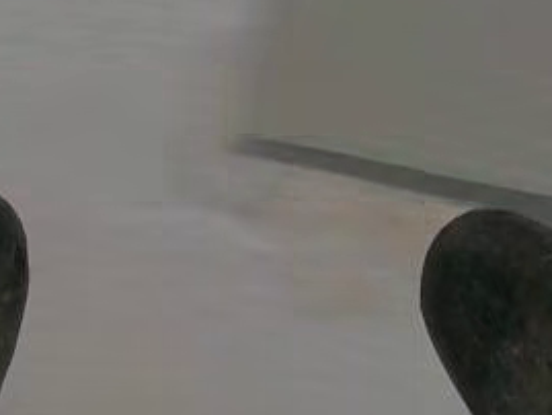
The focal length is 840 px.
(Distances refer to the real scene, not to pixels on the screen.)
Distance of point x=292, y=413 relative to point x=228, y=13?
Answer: roughly 13 cm
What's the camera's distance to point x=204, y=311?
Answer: roughly 26 cm
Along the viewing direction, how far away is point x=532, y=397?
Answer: roughly 8 cm
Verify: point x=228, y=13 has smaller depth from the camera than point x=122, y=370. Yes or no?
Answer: yes
